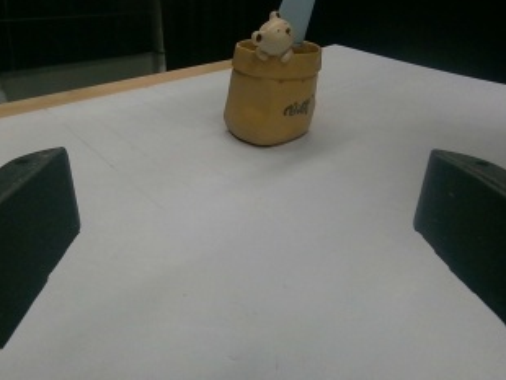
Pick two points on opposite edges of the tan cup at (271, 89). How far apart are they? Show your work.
True span ≈ 7.2 cm
Opposite edges: (263, 144), (277, 57)
Apparent span = √((277 - 263)² + (144 - 57)²) = 88 px
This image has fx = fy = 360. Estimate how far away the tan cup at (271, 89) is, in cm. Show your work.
Distance = focal length · true span / apparent span = 360 · 7.2 / 88 = 29.5 cm
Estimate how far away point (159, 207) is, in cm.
23.6
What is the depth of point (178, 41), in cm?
187.2
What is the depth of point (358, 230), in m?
0.22
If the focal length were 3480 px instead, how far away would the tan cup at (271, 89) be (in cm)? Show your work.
Distance = focal length · true span / apparent span = 3480 · 7.2 / 88 = 284.7 cm
